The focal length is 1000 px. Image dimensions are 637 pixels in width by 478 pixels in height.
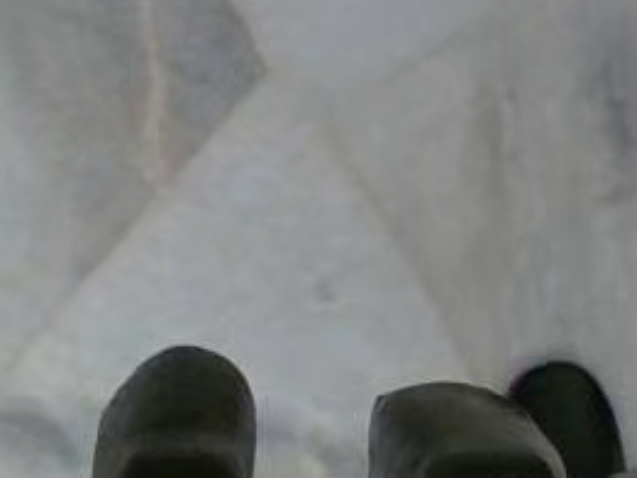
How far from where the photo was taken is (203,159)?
67.8 cm

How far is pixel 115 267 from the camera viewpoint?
2.214ft

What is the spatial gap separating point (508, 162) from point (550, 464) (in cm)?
59.5

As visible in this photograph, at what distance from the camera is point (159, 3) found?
2.286ft

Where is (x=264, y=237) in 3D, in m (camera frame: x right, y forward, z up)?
(-0.036, 0.667, 0.000)

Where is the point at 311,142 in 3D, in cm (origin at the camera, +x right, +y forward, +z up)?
(-0.6, 67.2, 6.2)

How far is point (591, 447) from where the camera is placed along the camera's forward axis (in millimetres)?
621

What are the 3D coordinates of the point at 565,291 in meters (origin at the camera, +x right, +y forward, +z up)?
(0.155, 0.643, -0.035)

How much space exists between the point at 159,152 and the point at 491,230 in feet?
0.745

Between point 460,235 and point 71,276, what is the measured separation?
26.3cm

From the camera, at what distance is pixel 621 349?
0.635m

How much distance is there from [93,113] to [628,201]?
35.8cm

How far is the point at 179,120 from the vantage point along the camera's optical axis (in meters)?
0.684

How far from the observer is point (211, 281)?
0.667 m

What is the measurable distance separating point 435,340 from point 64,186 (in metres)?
0.274

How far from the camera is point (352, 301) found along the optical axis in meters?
0.655

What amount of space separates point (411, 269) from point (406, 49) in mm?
144

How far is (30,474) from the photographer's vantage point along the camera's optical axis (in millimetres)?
664
